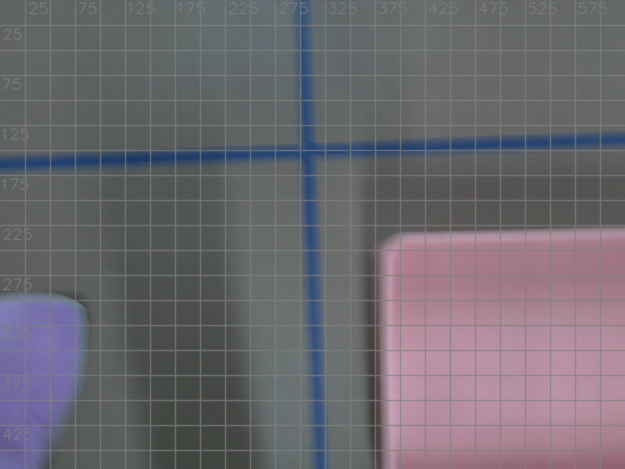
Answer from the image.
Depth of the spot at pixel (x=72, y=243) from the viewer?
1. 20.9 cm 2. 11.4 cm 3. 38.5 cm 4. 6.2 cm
3. 38.5 cm

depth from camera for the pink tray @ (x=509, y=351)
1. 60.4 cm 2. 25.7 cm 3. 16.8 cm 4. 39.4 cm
4. 39.4 cm

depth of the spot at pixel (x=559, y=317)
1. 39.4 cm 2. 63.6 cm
1. 39.4 cm

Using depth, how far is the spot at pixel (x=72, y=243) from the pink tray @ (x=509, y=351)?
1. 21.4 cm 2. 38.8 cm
2. 38.8 cm

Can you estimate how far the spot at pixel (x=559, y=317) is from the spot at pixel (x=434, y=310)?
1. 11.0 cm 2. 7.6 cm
1. 11.0 cm

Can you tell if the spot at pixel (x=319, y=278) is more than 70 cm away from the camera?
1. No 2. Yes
1. No

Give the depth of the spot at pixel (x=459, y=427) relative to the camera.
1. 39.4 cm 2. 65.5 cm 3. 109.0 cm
1. 39.4 cm

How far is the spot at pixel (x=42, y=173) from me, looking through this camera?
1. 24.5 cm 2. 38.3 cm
2. 38.3 cm

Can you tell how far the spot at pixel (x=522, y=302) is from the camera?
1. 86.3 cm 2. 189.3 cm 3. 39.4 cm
3. 39.4 cm

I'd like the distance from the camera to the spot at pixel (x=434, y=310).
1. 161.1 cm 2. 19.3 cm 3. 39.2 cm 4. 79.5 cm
3. 39.2 cm

